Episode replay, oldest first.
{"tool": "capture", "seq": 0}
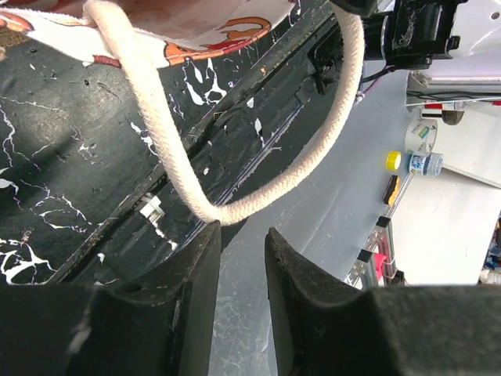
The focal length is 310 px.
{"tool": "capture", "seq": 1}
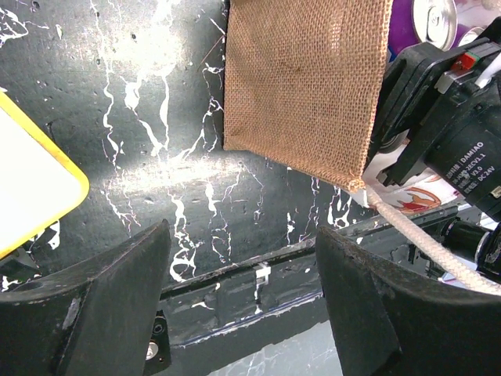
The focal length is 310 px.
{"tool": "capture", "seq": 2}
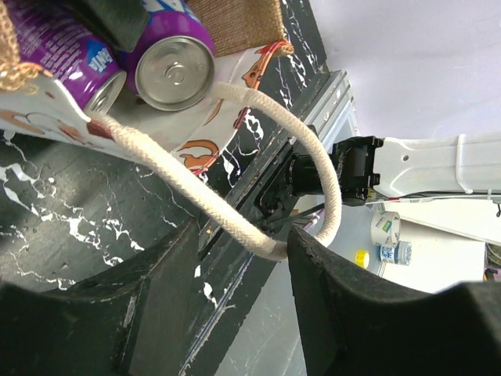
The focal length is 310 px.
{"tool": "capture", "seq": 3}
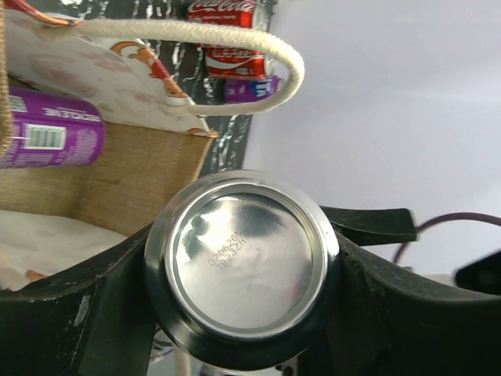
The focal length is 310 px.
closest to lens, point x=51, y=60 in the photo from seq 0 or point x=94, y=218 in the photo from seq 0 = point x=51, y=60 in the photo from seq 0
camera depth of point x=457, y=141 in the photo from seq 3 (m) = 0.68
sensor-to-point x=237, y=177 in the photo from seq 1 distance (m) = 0.31
